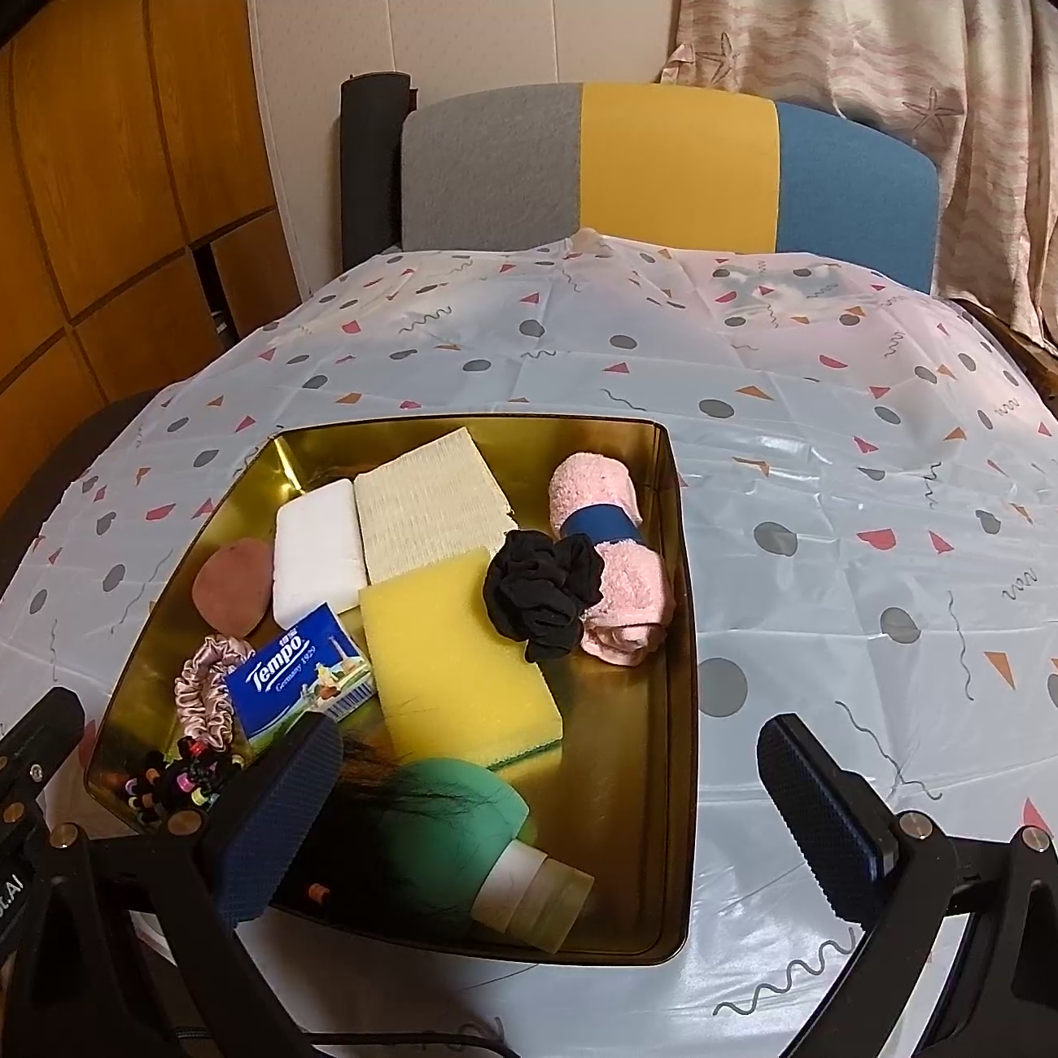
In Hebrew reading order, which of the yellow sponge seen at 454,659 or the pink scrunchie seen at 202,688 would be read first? The yellow sponge.
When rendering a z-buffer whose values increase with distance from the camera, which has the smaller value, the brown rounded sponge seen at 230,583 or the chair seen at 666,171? The brown rounded sponge.
